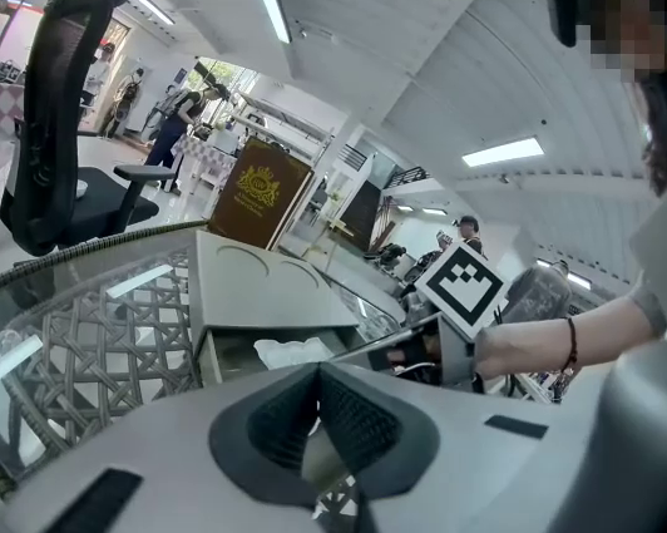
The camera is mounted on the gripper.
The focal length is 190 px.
**Which has the lower depth value, the point at <435, 173> or the point at <151, 252>?**
For the point at <435, 173> versus the point at <151, 252>, closer to the camera is the point at <151, 252>.

**Any idea how far the point at <248, 188> is from the point at <300, 241>?**
Straight-line distance, the point at <248, 188> to the point at <300, 241>: 324 cm.

**How far is the point at <351, 133> from where the picture was taken?**
From the viewpoint of this photo, the point at <351, 133> is 317 cm away.

**What depth does the camera see the point at <334, 104> at?**
The point at <334, 104> appears at a camera distance of 298 cm.

**what's the real distance the point at <435, 173> to the point at <334, 104>**
The real-world distance between the point at <435, 173> and the point at <334, 104> is approximately 241 cm.

**How far into the scene is the point at <245, 271>, counting from the camera?**
The camera's distance to the point at <245, 271> comes out to 24 cm.

**What distance is the point at <248, 188> from the camera at?**
From the lens, the point at <248, 188> is about 35 cm away.

**Find the distance between the point at <300, 241> and the camera.**
The z-distance from the camera to the point at <300, 241> is 354 cm.

